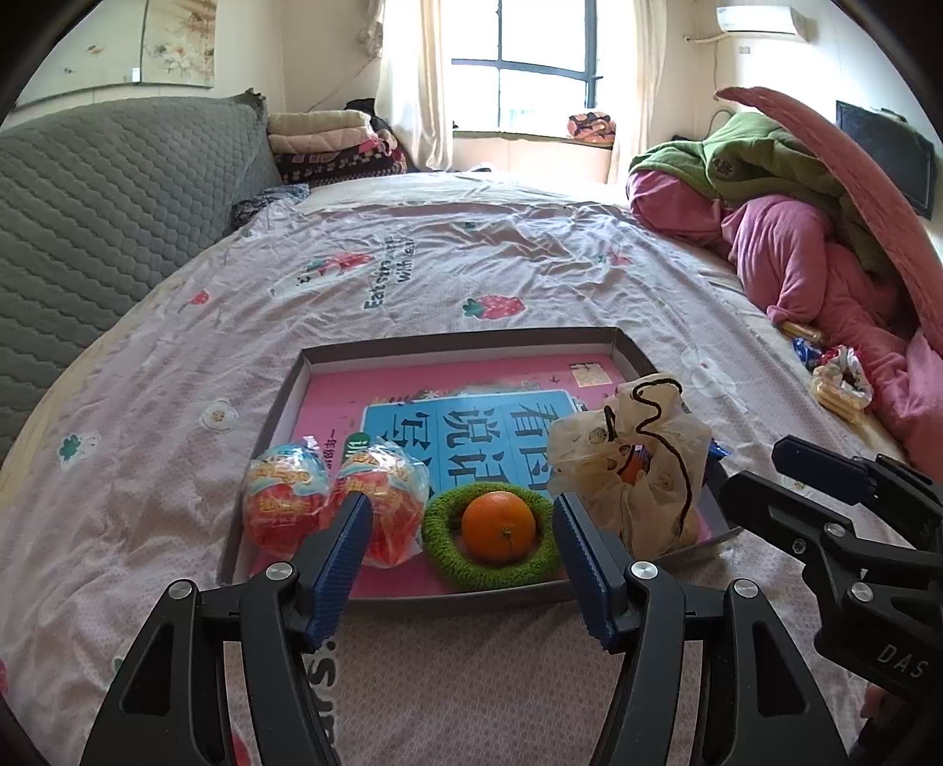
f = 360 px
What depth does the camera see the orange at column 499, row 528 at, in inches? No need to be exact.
7 in
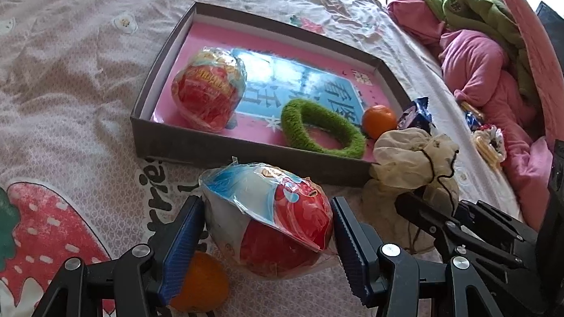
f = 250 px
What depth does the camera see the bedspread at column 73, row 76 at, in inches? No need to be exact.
7 in
